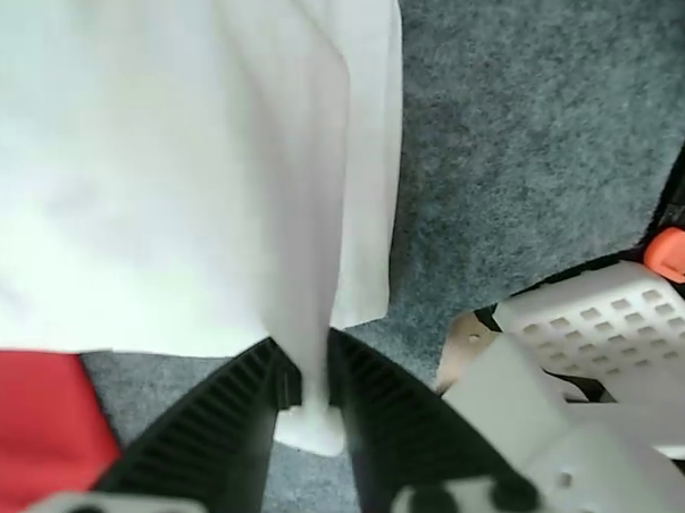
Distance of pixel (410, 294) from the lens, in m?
Around 0.190 m.

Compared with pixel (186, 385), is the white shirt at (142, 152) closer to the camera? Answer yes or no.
Yes

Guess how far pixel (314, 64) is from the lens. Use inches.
About 5.7 in from the camera.

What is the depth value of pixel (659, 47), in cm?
That's 16.0 cm.

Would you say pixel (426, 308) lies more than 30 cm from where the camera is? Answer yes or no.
No

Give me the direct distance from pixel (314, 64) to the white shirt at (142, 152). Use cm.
Close to 5.8 cm.

